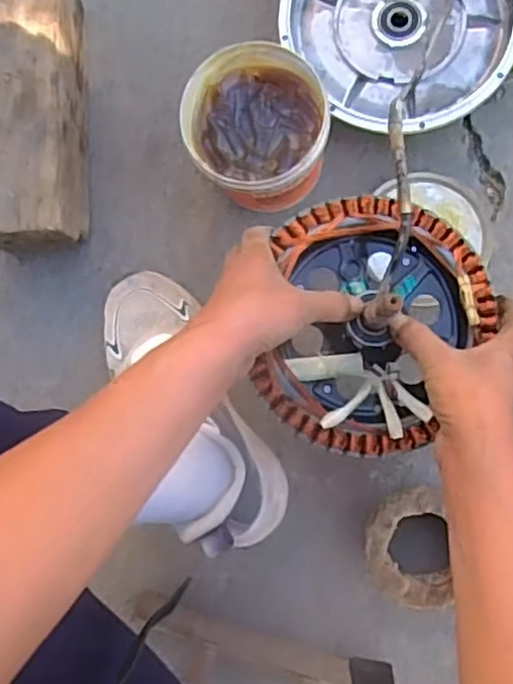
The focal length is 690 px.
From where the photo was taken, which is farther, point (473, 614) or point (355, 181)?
point (355, 181)

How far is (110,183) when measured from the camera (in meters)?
0.690

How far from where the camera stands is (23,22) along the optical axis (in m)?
0.618

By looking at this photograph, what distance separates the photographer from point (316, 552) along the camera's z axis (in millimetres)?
650

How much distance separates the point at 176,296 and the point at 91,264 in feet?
0.365

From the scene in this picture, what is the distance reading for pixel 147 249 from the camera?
0.684 m

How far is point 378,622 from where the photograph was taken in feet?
2.083

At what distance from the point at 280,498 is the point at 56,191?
1.101 feet

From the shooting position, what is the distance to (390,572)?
0.596 meters

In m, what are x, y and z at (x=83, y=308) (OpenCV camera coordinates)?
(-0.170, -0.033, 0.687)

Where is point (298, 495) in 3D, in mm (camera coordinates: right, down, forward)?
(40, 144, 655)

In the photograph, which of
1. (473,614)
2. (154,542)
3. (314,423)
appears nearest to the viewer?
(473,614)

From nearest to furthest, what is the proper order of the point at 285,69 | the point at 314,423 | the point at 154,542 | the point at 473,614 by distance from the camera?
the point at 473,614 < the point at 314,423 < the point at 285,69 < the point at 154,542

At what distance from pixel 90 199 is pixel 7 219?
0.103 metres

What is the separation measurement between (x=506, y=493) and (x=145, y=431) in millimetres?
207

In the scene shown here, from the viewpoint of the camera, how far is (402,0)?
2.057 ft

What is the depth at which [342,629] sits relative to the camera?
25.02 inches

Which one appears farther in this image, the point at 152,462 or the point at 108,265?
the point at 108,265

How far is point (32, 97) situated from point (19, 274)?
172mm

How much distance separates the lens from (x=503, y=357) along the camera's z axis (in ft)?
1.505

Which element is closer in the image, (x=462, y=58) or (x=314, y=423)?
(x=314, y=423)

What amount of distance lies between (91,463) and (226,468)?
21.8 cm

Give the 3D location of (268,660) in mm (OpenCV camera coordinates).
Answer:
(11, 286, 634)
